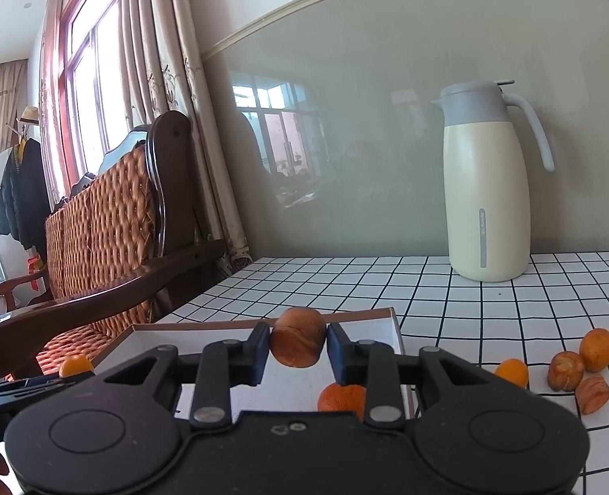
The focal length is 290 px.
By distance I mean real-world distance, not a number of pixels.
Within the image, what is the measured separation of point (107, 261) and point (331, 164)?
0.68 meters

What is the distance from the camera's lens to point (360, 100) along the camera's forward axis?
1.642 ft

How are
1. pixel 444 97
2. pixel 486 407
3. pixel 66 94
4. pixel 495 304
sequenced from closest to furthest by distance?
pixel 486 407 → pixel 495 304 → pixel 444 97 → pixel 66 94

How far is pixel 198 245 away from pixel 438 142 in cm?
52.7

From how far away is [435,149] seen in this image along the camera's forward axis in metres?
0.46

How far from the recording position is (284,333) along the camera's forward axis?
0.393 feet

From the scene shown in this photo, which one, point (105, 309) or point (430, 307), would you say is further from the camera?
point (105, 309)

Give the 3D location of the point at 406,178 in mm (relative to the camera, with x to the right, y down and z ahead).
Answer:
(182, -124, 506)

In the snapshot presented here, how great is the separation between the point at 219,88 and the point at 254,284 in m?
0.49

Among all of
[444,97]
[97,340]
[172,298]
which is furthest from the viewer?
[97,340]

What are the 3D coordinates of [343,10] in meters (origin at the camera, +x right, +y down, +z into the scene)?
(0.078, -0.465, 0.445)

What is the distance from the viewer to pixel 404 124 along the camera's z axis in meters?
0.48

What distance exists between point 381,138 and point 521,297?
357mm

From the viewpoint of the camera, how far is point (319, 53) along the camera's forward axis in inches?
19.84

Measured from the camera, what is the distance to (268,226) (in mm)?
702

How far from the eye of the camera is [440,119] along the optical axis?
0.44 m

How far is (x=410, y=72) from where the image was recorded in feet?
1.43

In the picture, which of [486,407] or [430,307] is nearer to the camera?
[486,407]

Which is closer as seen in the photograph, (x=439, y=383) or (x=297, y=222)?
(x=439, y=383)

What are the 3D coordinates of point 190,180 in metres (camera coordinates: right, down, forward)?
(-0.270, -0.160, 0.663)

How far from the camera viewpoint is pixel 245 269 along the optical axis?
0.63 meters

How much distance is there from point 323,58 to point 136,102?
1.798ft

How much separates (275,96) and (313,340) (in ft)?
1.95
